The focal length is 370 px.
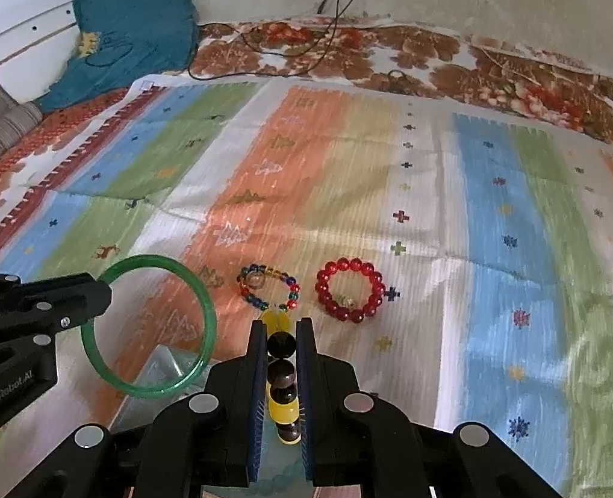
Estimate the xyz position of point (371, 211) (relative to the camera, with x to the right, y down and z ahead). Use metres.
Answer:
(0.077, -0.045, 0.437)

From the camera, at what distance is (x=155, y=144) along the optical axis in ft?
1.880

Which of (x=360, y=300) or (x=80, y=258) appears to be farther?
(x=80, y=258)

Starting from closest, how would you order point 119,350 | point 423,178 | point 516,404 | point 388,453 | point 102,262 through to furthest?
point 388,453, point 516,404, point 119,350, point 102,262, point 423,178

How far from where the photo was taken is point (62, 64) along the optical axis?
86.9 cm

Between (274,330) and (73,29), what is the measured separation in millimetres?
1287

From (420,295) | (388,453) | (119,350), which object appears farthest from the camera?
(420,295)

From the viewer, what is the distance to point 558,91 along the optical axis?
664 mm

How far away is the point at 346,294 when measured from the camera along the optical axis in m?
0.365

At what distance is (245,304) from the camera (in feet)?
1.178

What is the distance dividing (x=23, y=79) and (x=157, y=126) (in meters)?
0.618

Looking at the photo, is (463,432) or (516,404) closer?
(463,432)

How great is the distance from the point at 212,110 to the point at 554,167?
0.625 meters

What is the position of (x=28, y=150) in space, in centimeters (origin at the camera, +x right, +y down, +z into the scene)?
(-58.9, -21.0, 60.4)

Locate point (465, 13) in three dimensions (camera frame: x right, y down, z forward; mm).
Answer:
(426, -610, 760)

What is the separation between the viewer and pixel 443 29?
2.632 feet

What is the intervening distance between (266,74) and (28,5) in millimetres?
819

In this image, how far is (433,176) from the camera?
0.490 metres

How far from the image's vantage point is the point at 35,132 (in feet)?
2.136

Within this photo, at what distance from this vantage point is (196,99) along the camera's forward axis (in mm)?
688

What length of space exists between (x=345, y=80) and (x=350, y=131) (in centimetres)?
22.7

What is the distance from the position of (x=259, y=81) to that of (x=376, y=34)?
14.63 inches

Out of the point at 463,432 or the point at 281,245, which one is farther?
the point at 281,245
